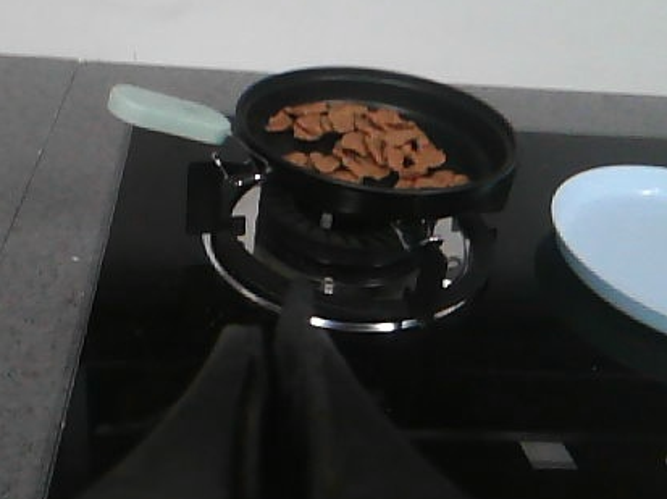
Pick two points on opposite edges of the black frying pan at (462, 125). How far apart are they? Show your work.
True size ≈ 22.1 cm
Opposite edges: (111, 109), (514, 163)
Apparent size = √((514 − 111)² + (163 − 109)²) = 407 px
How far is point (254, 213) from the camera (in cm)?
49.3
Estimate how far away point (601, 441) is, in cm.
38.8
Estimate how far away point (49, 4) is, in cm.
68.9
